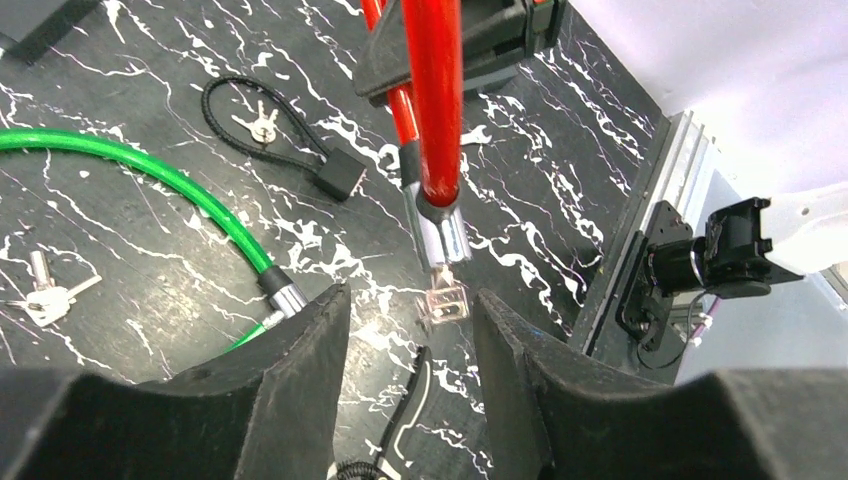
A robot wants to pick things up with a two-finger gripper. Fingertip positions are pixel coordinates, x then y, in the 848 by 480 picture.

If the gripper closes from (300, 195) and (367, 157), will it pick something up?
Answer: Yes

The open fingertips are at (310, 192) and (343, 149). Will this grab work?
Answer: Yes

